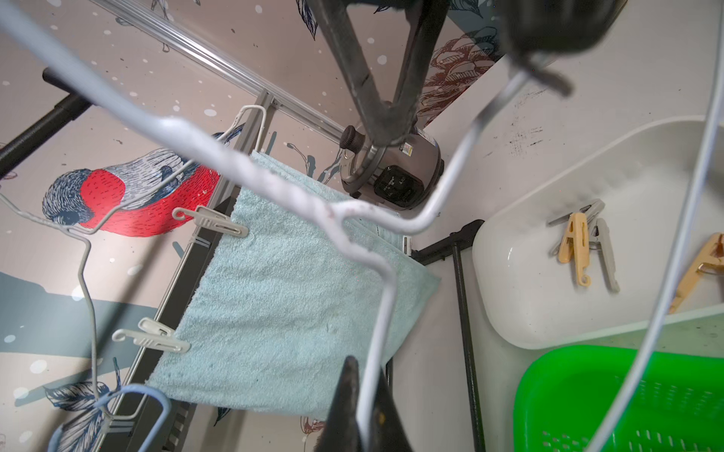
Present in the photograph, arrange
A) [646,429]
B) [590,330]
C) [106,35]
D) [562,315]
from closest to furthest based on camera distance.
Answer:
[646,429] → [590,330] → [562,315] → [106,35]

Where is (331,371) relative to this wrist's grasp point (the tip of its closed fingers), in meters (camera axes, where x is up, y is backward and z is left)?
(-0.161, -0.286, 0.044)

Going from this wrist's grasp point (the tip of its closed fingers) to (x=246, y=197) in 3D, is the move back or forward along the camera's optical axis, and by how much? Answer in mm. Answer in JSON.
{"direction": "forward", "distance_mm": 199}

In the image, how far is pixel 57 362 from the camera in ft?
1.28

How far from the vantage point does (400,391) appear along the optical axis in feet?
1.55

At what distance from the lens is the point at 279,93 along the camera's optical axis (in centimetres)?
74.9

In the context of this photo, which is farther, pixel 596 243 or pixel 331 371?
pixel 331 371

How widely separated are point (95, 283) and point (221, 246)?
1.112 ft

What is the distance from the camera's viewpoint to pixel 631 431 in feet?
0.75

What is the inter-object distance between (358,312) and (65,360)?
46.2 cm

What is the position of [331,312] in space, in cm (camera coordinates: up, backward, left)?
(-12.7, -37.9, 4.3)

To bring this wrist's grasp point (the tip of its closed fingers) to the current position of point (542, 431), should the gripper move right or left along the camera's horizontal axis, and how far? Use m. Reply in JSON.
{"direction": "right", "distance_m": 0.156}

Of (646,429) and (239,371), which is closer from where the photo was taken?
(646,429)

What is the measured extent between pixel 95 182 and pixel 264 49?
0.46m

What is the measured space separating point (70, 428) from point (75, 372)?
71 mm

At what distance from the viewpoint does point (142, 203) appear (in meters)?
0.52

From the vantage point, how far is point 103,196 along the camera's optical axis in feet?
1.61

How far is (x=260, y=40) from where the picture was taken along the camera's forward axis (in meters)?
0.63

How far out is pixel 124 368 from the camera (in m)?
0.43

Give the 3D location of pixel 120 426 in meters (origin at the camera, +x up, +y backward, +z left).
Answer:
(-0.274, -0.361, 0.341)

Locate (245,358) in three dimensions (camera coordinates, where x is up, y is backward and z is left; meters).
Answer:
(-0.170, -0.336, 0.152)

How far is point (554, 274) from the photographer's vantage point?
0.32 m

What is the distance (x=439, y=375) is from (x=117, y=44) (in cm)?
94.7

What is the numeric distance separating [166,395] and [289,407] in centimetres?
15.3

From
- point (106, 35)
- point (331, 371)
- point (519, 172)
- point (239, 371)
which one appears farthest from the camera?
point (106, 35)

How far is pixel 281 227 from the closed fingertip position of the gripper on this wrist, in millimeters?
254

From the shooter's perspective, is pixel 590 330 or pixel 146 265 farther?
pixel 146 265
